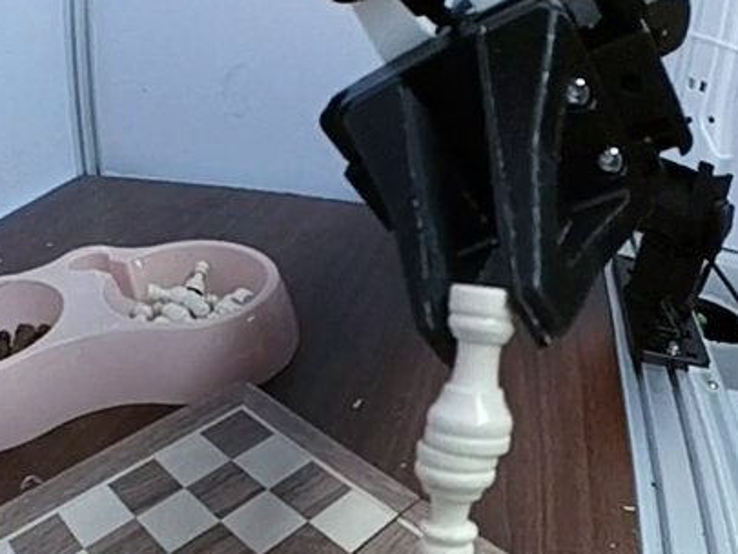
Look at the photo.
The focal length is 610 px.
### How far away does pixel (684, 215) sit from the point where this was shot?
449mm.

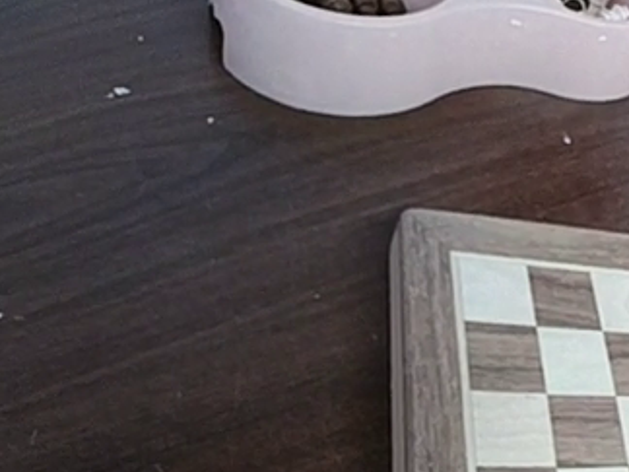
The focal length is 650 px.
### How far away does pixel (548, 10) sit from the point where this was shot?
349mm.

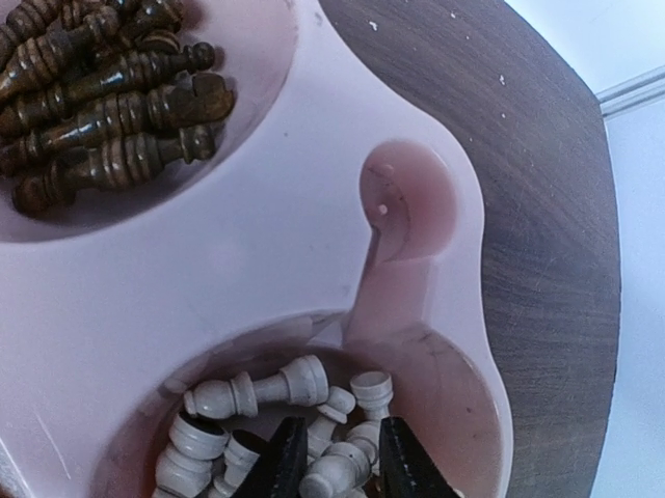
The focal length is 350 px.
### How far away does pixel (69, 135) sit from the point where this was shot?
82mm.

